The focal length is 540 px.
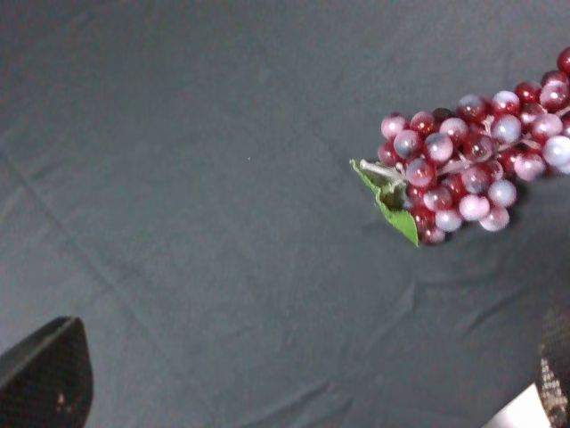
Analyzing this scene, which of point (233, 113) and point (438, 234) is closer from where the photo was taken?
point (438, 234)

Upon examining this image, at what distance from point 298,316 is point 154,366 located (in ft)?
0.394

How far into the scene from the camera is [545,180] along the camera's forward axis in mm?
389

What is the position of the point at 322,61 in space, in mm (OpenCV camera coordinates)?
(30, -115, 418)

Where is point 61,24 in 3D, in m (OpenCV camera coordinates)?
(-0.184, -0.155, 0.454)

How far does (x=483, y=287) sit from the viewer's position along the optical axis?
391 mm

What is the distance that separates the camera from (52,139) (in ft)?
1.476

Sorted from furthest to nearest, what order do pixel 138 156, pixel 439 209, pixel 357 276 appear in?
pixel 138 156
pixel 357 276
pixel 439 209

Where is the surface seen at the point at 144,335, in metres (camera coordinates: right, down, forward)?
(-0.109, 0.098, 0.427)

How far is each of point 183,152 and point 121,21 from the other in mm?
121

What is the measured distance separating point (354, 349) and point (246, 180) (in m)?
0.151

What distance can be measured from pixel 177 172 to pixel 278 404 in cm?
19.4

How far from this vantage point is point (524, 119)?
35.8cm

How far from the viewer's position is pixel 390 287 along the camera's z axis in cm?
40.1

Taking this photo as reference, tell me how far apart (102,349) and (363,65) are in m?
0.300

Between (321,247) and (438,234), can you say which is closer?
(438,234)

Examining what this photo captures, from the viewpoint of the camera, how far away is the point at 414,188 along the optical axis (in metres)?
0.370

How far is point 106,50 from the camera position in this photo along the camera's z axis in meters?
0.447

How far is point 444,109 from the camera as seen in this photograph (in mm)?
380

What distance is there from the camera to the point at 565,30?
0.392 meters

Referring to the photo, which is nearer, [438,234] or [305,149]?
[438,234]

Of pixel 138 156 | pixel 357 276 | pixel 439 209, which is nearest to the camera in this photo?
pixel 439 209

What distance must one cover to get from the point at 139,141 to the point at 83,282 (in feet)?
0.399
